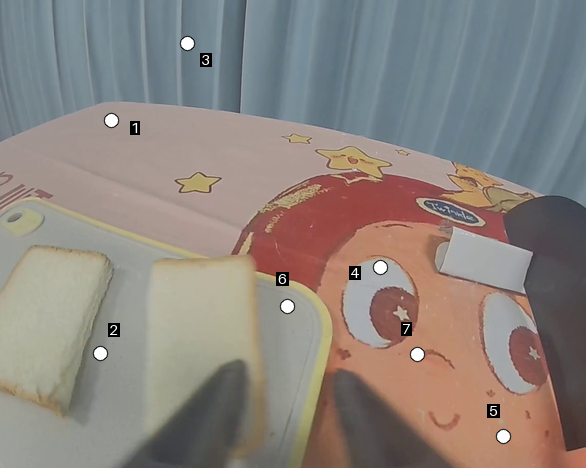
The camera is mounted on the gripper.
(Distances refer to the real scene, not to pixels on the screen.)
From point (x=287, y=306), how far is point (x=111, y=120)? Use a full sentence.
The distance of point (x=287, y=306) from point (x=111, y=120) is about 413 millimetres.
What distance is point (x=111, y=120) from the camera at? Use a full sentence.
Point (x=111, y=120) is at a depth of 344 millimetres.
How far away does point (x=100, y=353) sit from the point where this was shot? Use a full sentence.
The range from the camera to point (x=100, y=353) is 87 millimetres.
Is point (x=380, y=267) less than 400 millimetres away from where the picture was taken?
yes
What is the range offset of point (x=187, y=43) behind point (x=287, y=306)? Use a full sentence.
Depth-wise, point (x=187, y=43) exceeds point (x=287, y=306) by 666 millimetres.
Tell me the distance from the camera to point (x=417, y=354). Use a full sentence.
From the lens, point (x=417, y=354) is about 107 millimetres away.
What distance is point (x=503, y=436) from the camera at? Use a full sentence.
The distance from the camera to point (x=503, y=436) is 75 millimetres.
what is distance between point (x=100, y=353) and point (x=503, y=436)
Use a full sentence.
A string stretched from point (x=100, y=353) to point (x=503, y=436) would measure 167 millimetres.
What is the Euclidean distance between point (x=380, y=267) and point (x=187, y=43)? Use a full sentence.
Between point (x=380, y=267) and point (x=187, y=43), the distance is 1028 millimetres.
